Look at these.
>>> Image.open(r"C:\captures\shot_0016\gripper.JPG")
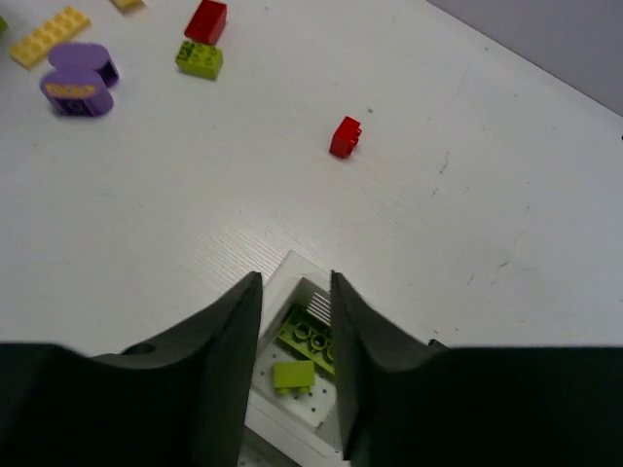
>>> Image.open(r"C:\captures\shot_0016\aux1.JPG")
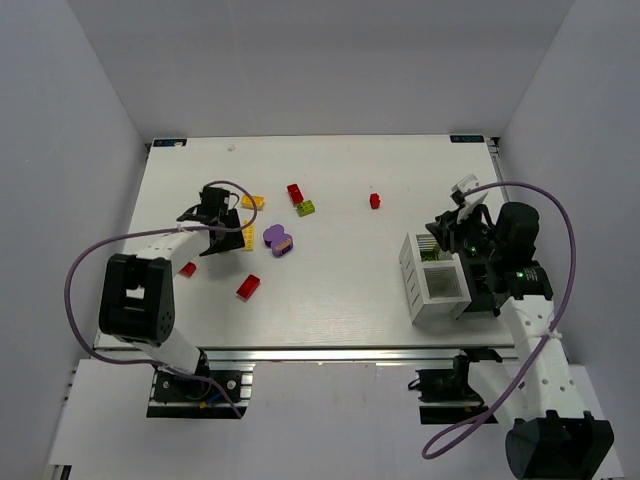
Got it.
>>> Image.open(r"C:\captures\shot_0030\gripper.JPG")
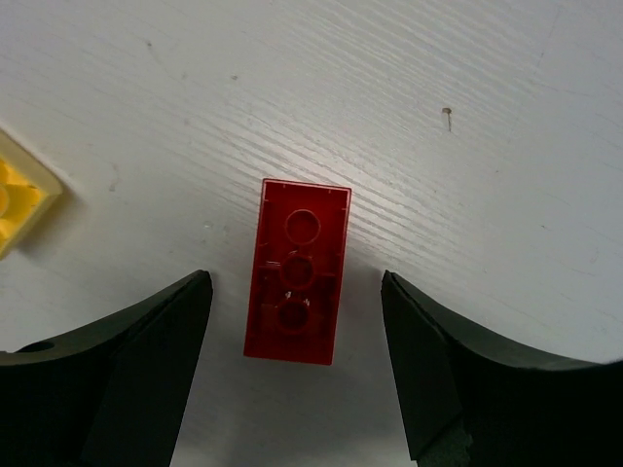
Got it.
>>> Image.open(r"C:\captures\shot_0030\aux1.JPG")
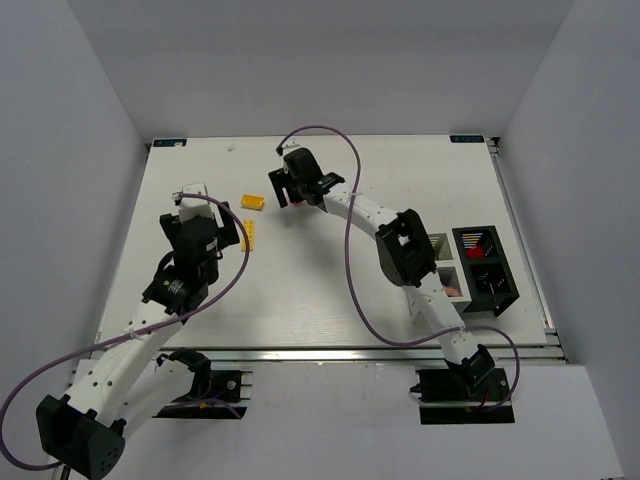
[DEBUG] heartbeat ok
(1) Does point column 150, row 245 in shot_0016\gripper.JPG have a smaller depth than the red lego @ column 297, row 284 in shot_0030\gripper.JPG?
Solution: No.
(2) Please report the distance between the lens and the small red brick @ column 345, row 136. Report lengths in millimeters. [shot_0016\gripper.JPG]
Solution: Around 409 millimetres.
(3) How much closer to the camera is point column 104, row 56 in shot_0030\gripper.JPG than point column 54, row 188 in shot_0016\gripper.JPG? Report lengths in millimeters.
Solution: 239 millimetres.
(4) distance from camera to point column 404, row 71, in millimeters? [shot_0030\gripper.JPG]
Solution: Around 155 millimetres.
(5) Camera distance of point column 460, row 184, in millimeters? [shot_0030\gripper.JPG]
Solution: Around 157 millimetres.
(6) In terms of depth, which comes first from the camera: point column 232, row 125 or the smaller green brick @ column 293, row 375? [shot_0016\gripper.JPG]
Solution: The smaller green brick @ column 293, row 375.
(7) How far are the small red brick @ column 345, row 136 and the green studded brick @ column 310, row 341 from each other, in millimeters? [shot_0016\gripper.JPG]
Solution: Around 218 millimetres.
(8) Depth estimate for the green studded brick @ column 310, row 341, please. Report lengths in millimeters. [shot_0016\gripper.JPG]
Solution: Around 320 millimetres.
